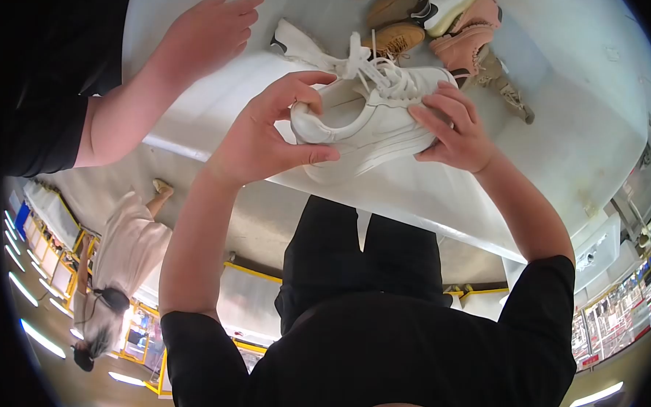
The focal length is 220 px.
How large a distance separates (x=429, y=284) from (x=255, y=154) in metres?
0.49

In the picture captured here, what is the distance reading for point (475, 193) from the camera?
48.4cm

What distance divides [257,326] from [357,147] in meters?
2.34

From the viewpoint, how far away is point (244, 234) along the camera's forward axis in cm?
195.0

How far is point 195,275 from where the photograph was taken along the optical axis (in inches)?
9.70

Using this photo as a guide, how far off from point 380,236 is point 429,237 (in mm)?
133

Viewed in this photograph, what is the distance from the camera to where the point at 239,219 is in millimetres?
1812

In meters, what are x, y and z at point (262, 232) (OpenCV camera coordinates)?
(-0.545, 0.250, 1.880)

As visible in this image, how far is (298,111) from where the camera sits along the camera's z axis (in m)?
0.20

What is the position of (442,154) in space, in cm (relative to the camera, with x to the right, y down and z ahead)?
(16.6, -7.2, 28.6)

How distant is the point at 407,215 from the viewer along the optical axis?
0.41m

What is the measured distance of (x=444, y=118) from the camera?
0.817 feet

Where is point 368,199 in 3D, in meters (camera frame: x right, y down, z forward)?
(0.077, -0.007, 0.400)

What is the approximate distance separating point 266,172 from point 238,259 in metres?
2.24

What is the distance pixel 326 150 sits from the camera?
22.3 cm

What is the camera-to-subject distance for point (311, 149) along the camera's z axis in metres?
0.22
